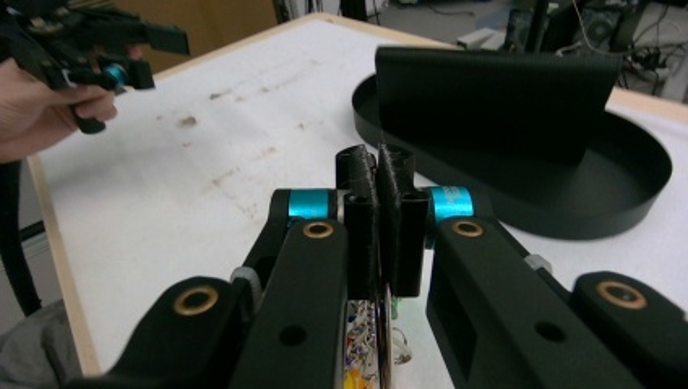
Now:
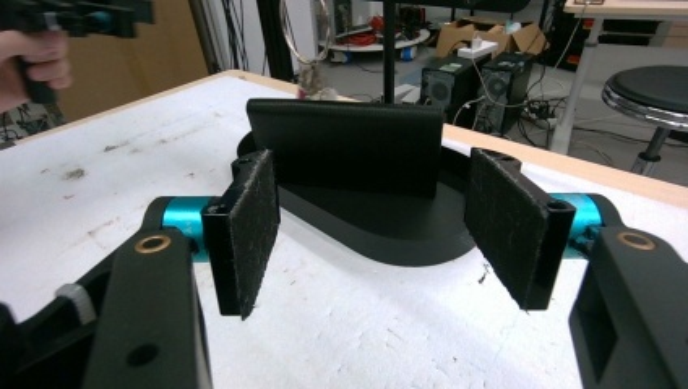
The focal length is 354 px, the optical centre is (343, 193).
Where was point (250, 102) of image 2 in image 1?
[380, 51]
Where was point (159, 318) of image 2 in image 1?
on the gripper
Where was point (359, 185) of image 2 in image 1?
[489, 146]
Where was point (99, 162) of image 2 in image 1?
[208, 110]
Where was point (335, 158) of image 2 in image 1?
[468, 115]
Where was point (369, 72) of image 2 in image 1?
[440, 14]
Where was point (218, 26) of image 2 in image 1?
out of view
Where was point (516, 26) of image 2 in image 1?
out of view
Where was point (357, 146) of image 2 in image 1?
[499, 103]
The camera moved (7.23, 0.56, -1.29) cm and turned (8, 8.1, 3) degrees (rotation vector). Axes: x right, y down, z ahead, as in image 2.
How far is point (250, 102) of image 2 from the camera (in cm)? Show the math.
Match in image 1: (380, 51)
Lens distortion: small
Corrected for the turn = (380, 51) rotated by (-8, -8.1, -3) degrees = (323, 106)
Shift in x = 323 - 250 = 73 px
Pixels from centre = 323 - 343 = -20 px
Depth = (focal length × move right - pixels from centre × move ahead) / shift = (354 × 7.23 - (-20) × (-1.29)) / 73 = (2559.42 - 25.8) / 73 = 2533.62 / 73 = 34.7 cm
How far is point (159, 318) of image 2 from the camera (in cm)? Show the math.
Match in image 1: it moves with the camera, so can't triangulate
Estimated depth ≈ 5.3 cm
